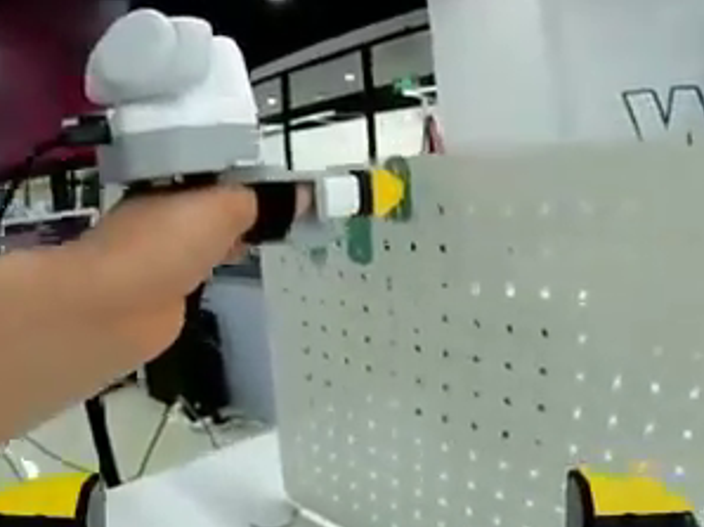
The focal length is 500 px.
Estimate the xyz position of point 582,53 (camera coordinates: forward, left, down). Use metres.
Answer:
(2.375, -1.286, -1.148)

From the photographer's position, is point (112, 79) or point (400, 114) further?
point (400, 114)

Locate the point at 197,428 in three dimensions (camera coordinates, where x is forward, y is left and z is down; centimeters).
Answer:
(241.3, 79.8, 86.8)

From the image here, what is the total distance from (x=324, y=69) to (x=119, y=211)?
14.804ft

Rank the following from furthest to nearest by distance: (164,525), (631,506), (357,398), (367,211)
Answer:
(164,525) → (357,398) → (367,211) → (631,506)

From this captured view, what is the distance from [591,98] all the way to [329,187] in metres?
2.667

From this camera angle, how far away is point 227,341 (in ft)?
8.382

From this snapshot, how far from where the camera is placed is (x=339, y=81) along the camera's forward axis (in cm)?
426.0

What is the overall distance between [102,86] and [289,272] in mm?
299

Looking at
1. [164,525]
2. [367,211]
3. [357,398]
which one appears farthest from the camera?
[164,525]

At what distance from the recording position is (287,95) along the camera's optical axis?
15.362 feet

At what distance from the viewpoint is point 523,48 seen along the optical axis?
235.4 centimetres

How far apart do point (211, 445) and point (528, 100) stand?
7.728ft

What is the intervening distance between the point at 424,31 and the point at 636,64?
1.861m

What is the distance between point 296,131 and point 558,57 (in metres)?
2.835

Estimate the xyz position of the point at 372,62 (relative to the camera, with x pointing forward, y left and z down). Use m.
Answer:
(3.983, -0.179, -1.696)

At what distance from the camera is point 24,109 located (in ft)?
1.969

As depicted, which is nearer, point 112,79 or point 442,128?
point 112,79

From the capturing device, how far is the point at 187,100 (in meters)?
0.196

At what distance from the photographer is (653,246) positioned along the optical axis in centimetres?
24.1

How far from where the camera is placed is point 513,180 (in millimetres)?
298

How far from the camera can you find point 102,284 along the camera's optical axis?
17.0cm
